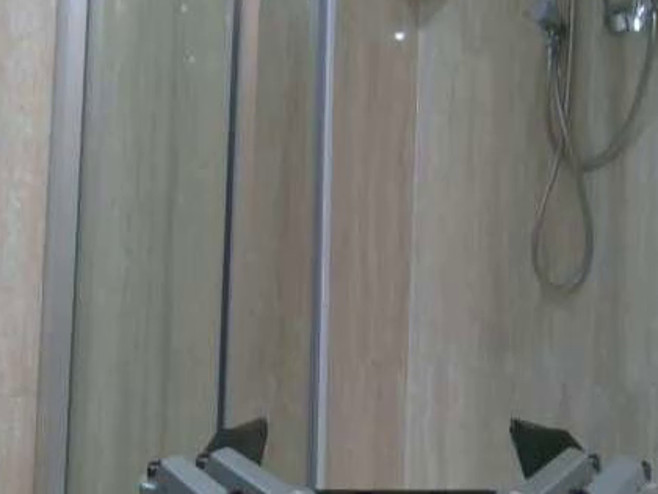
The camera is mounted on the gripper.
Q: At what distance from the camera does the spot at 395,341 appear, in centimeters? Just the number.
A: 119.6
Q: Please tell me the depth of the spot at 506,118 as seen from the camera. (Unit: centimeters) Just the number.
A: 112.8
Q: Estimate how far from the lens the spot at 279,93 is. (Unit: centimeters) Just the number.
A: 97.4
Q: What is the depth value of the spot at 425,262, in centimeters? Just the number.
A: 124.2
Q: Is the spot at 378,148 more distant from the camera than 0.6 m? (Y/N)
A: Y.
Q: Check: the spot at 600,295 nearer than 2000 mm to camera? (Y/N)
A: Y.
